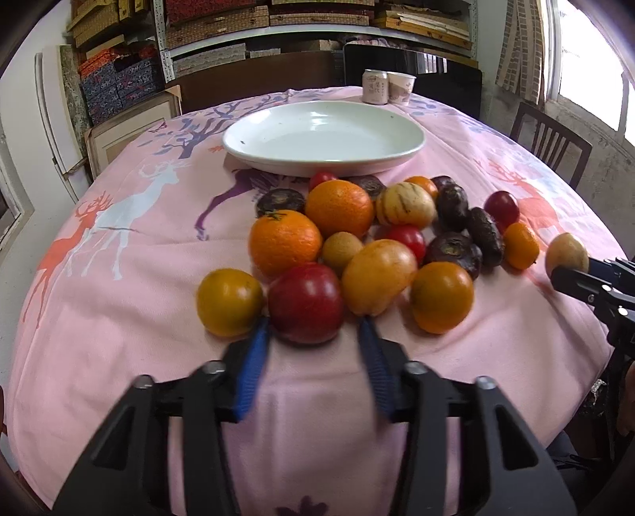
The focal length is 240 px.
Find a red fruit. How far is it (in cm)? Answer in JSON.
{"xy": [306, 302], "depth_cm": 10.7}
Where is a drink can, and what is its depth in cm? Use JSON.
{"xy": [375, 86], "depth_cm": 46.1}
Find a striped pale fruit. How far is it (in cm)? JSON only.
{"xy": [405, 205], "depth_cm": 14.5}
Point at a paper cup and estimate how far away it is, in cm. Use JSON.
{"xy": [401, 88], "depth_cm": 46.1}
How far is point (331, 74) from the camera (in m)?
1.021
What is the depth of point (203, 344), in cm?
12.4
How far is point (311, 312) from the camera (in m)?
0.107
